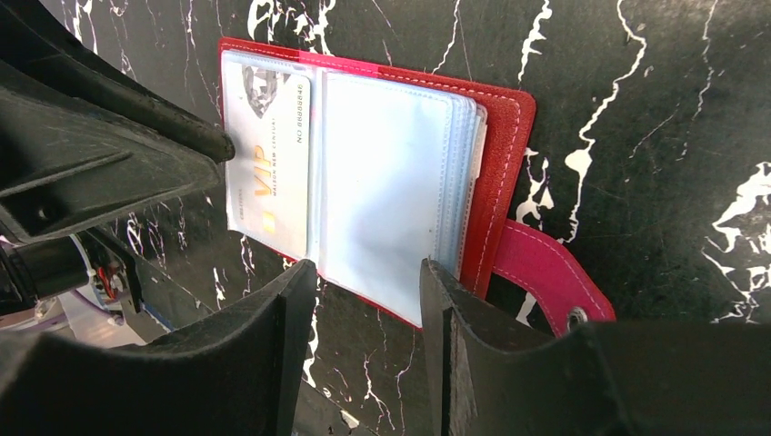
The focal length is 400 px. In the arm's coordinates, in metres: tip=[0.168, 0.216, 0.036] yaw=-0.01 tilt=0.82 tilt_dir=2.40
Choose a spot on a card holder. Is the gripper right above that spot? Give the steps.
Card holder: at (365, 213)
Going straight down, the gripper lands at: (389, 254)
Gap right in the image ≈ -0.012 m
Gap up in the image ≈ 0.015 m
Image right, in the arm's axes = (cos(yaw), sin(yaw)) = (cos(-0.01), sin(-0.01)) = (1.000, -0.010)
Image up, in the arm's axes = (-sin(yaw), cos(yaw)) = (0.010, 1.000)
Move = gap right * image right + gap up * image up = -0.012 * (1.000, -0.010) + 0.015 * (0.010, 1.000) = (-0.012, 0.015) m
New position = tip + move = (0.168, 0.216) + (-0.012, 0.015) = (0.156, 0.231) m
Length of the move = sqrt((-0.012)^2 + 0.015^2) = 0.019 m
Lined up (within 0.02 m)? 0.019 < 0.02, so yes
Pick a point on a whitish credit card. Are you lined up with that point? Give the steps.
Whitish credit card: at (265, 99)
Going straight down, the gripper lands at: (389, 254)
Gap right in the image ≈ -0.068 m
Gap up in the image ≈ 0.058 m
Image right, in the arm's axes = (cos(yaw), sin(yaw)) = (cos(-0.01), sin(-0.01)) = (1.000, -0.010)
Image up, in the arm's axes = (-sin(yaw), cos(yaw)) = (0.010, 1.000)
Move = gap right * image right + gap up * image up = -0.068 * (1.000, -0.010) + 0.058 * (0.010, 1.000) = (-0.067, 0.059) m
New position = tip + move = (0.168, 0.216) + (-0.067, 0.059) = (0.101, 0.275) m
Length of the move = sqrt((-0.067)^2 + 0.059^2) = 0.089 m
Lined up (within 0.02 m)? 0.089 >= 0.02, so no
